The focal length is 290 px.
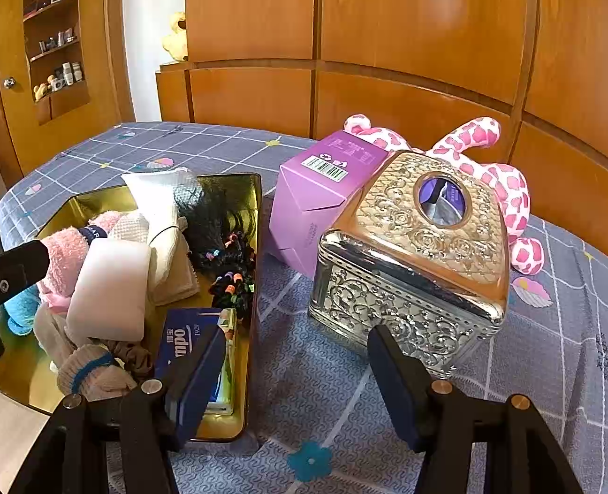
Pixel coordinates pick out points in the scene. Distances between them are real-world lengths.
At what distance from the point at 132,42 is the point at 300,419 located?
2095mm

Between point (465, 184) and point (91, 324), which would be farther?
point (465, 184)

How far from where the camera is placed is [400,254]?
0.147m

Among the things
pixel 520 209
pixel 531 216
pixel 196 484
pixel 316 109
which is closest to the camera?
pixel 196 484

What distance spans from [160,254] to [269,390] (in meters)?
0.146

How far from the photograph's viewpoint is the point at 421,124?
0.455 meters

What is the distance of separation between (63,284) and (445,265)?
0.934ft

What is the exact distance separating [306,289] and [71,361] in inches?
8.04

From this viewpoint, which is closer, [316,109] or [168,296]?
[168,296]

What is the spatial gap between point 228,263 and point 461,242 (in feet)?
0.578

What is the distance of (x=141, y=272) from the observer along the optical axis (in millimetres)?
203

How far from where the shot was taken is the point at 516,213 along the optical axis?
235 millimetres

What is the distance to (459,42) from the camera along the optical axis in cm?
33.2

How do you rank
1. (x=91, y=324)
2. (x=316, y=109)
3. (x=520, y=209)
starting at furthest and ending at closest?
(x=316, y=109) → (x=520, y=209) → (x=91, y=324)

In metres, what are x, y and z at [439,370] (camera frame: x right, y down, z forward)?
(0.092, 0.082, 0.166)

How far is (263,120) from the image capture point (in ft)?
2.021

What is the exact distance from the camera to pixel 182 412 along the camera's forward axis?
0.064 m

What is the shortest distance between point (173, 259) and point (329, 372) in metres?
0.157

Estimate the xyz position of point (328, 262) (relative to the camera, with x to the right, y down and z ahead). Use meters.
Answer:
(0.014, 0.009, 0.166)

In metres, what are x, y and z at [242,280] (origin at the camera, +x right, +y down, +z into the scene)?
(-0.047, 0.025, 0.215)

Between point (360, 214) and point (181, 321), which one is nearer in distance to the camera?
point (360, 214)

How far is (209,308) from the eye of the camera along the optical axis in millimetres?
198

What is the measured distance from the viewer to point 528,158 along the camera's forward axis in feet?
1.239
